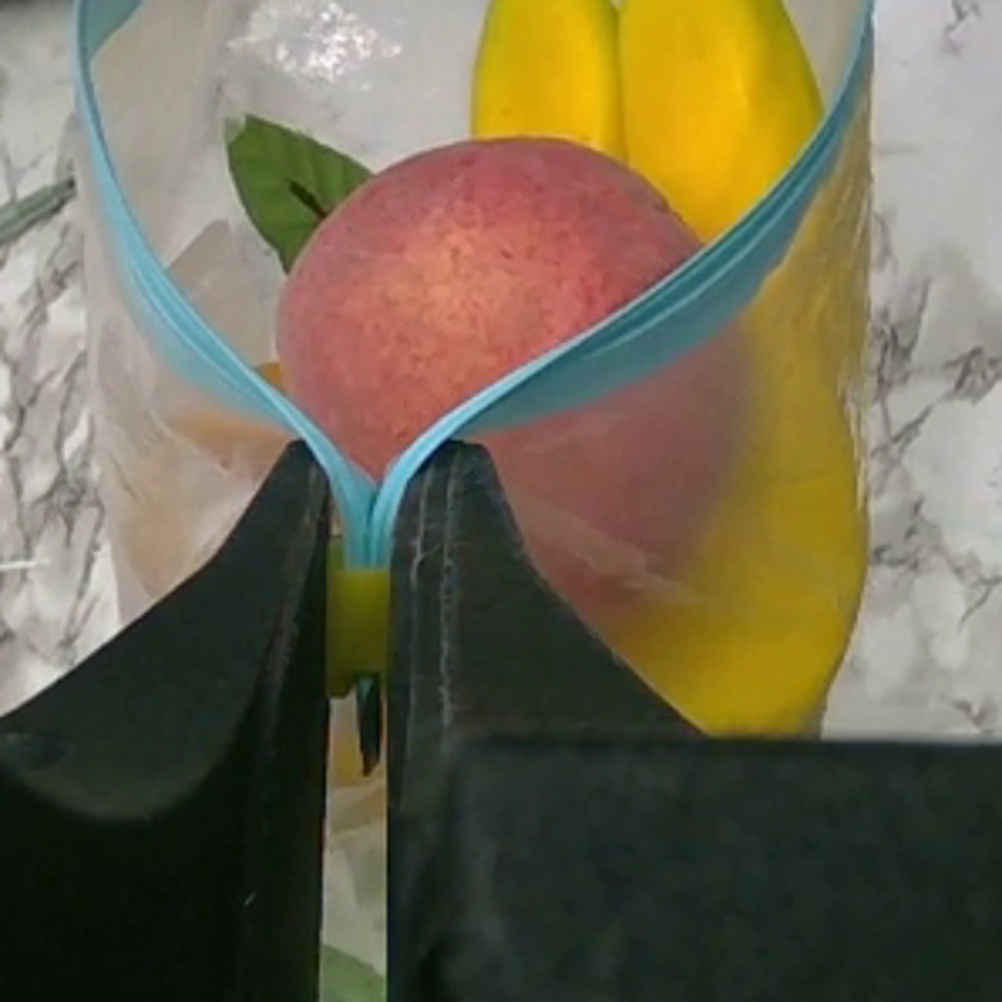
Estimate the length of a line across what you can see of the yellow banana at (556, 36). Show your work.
Real size: about 2.3 cm
Edges: (487, 26), (617, 45)
Size in pixels = sqrt((617 - 487)^2 + (45 - 26)^2) = 131 px
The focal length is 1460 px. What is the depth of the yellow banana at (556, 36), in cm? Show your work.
Distance from the camera = focal length * real size / size in pixels = 1460 * 2.3 / 131 = 25.6 cm
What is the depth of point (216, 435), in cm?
15.9
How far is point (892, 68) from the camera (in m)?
0.496
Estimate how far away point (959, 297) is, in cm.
44.9
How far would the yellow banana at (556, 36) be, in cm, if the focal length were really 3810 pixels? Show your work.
Distance from the camera = focal length * real size / size in pixels = 3810 * 2.3 / 131 = 66.9 cm
